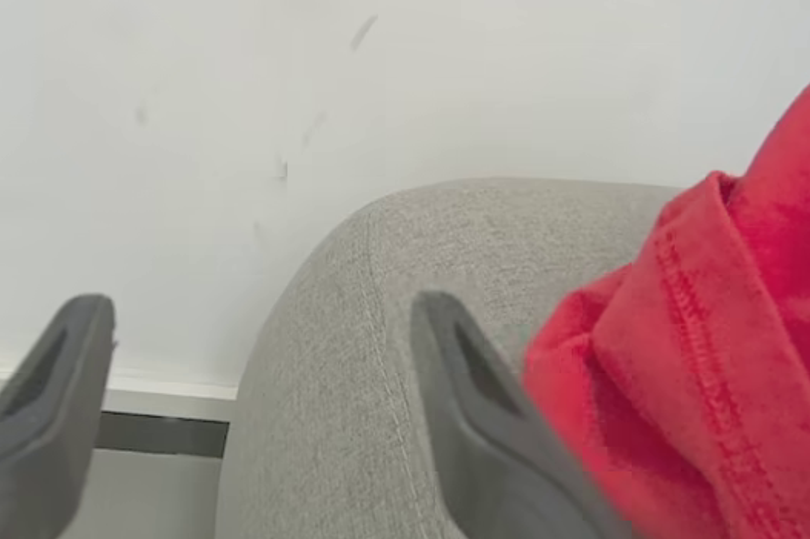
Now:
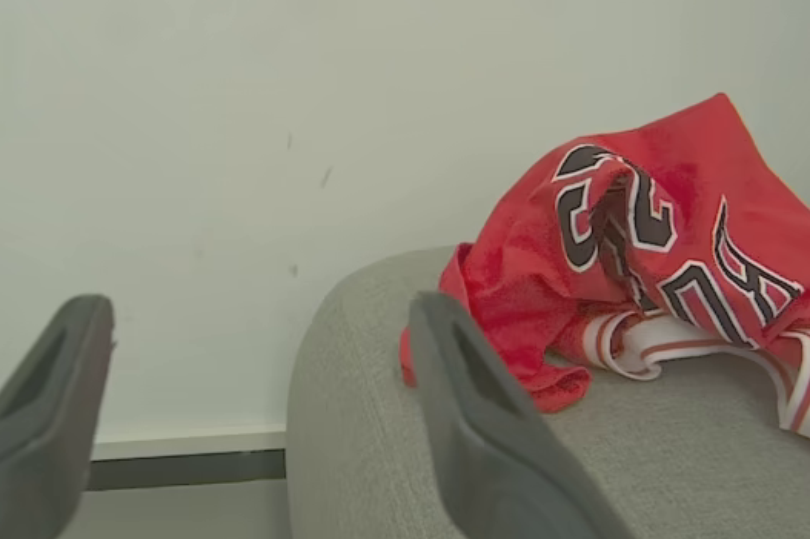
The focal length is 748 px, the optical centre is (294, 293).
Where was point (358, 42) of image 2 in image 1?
out of view
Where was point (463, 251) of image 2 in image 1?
[722, 186]
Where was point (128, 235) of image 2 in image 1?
[24, 61]
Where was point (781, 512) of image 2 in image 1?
out of view
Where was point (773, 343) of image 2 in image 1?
out of view
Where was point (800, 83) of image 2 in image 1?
out of view
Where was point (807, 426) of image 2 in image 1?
out of view
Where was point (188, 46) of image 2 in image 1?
out of view
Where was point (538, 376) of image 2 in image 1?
out of view
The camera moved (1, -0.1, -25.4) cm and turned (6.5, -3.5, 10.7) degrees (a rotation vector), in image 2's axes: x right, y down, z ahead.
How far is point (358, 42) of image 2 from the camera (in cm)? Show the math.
In image 1: out of view, so can't triangulate
Depth by eye ≈ 63.8 cm
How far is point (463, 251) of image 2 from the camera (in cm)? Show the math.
In image 1: (722, 186)
Lens distortion: small
Without the rotation = (722, 186) rotated by (-6.5, 3.5, -10.7) degrees = (757, 186)
Parallax in x = 757 - 463 = 294 px
Pixels from centre = 757 - 294 = 463 px
Depth = (focal length · move right - pixels from centre · move ahead) / parallax = (748 · 1 - 463 · (-25.4)) / 294 = (748 - (-11760.2)) / 294 = 12508.2 / 294 = 42.5 cm
